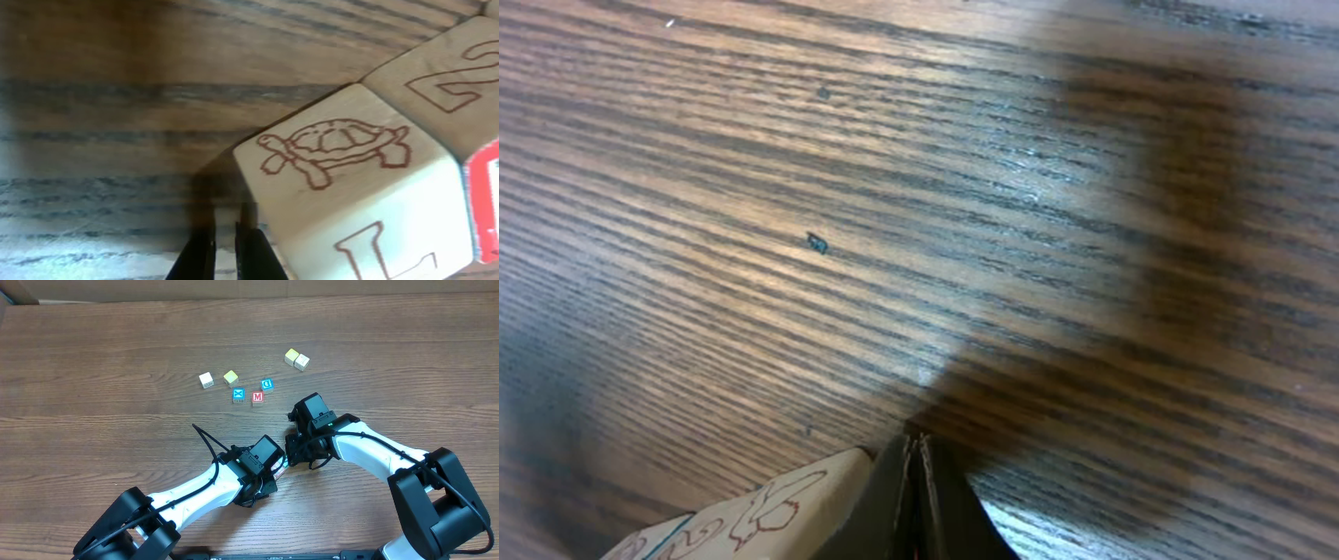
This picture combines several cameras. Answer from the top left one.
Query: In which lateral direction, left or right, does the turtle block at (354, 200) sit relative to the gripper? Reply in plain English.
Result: With the gripper as reference, the turtle block at (354, 200) sits to the right.
